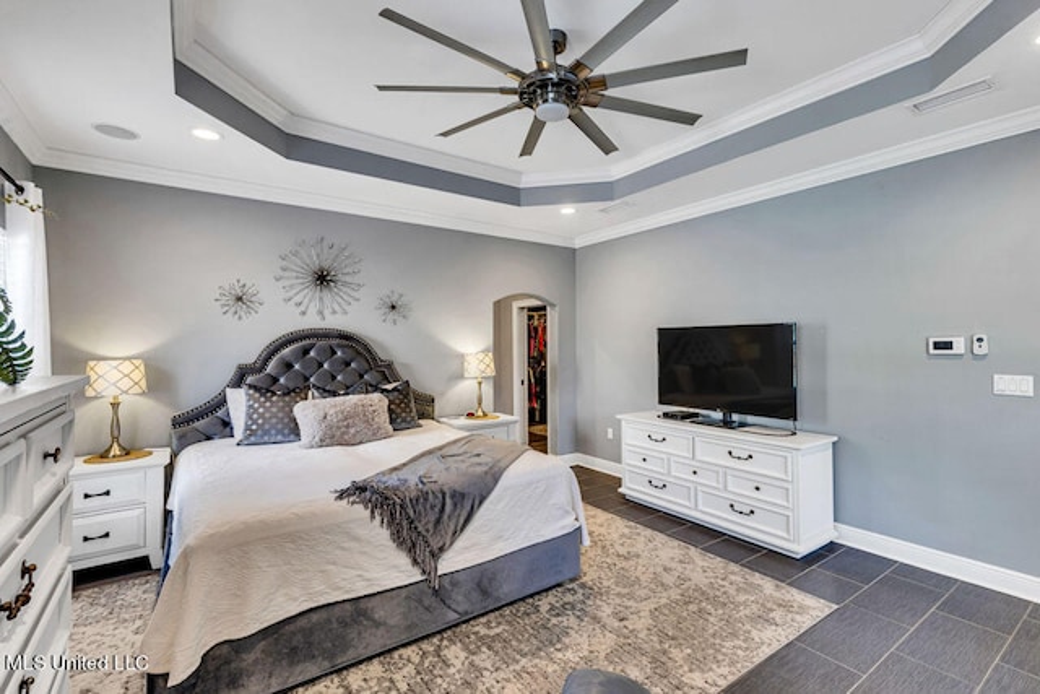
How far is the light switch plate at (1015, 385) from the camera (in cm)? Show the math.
Endpoints: (992, 384), (1034, 386)
Actual span ~ 24.8 cm
Span in pixels = sqrt((1034 - 992)**2 + (386 - 384)**2) = 42 px
Focal length ~ 480 px
Distance from the camera = focal length * actual span / span in pixels = 480 * 24.8 / 42 = 283.4 cm
